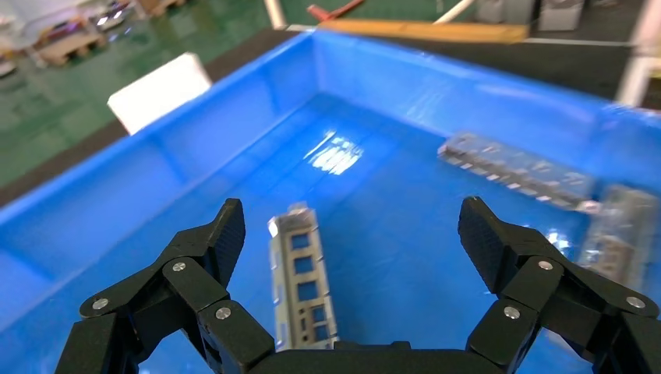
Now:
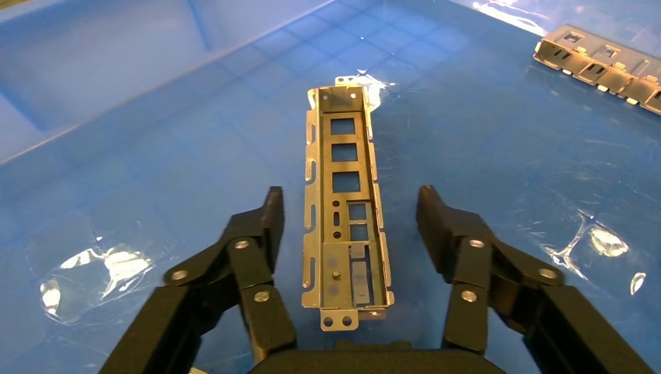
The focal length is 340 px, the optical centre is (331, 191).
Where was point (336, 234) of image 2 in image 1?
[304, 338]
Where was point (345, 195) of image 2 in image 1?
[308, 303]
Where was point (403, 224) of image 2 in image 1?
[352, 319]
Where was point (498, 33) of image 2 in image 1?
[414, 136]
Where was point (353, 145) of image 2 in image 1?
[310, 257]
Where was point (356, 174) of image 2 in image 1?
[315, 283]
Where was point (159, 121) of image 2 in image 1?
[147, 254]
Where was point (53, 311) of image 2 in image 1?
out of view
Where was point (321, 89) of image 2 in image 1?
[279, 218]
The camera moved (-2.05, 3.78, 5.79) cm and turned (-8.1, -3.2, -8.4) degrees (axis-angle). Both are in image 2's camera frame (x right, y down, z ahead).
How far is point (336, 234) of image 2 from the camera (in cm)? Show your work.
Match in image 1: (304, 338)
Lens distortion: small
Without the rotation = (304, 338) rotated by (8.1, 3.2, 8.4) degrees = (307, 280)
Disparity in y = 280 - 234 = 46 px
Pixels from centre = 280 - 191 = 89 px
Depth = (focal length · move down - pixels from centre · move ahead) / disparity = (340 · 3.78 - 89 · 5.79) / 46 = (1285.2 - 515.31) / 46 = 769.89 / 46 = 16.7 cm
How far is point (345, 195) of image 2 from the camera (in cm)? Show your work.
Match in image 1: (308, 303)
Lens distortion: small
Without the rotation = (308, 303) rotated by (8.1, 3.2, 8.4) degrees = (315, 249)
Disparity in y = 249 - 195 = 54 px
Pixels from centre = 249 - 191 = 58 px
Depth = (focal length · move down - pixels from centre · move ahead) / disparity = (340 · 3.78 - 58 · 5.79) / 54 = (1285.2 - 335.82) / 54 = 949.38 / 54 = 17.6 cm
